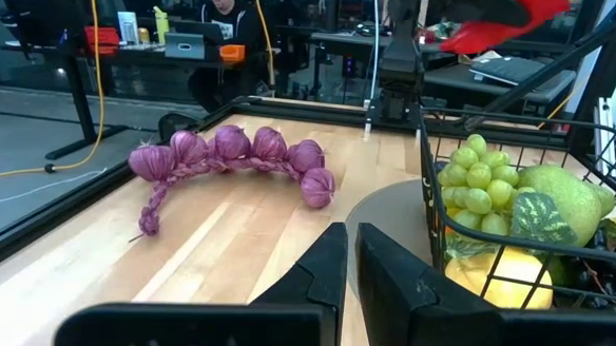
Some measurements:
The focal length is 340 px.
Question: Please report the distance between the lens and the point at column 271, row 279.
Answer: 33.9 centimetres

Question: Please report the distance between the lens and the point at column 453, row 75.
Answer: 110.7 centimetres

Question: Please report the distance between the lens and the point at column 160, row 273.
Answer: 34.2 centimetres

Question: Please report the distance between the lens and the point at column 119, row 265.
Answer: 34.9 centimetres

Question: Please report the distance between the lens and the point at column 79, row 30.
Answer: 196.2 centimetres

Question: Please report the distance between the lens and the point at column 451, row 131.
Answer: 72.4 centimetres

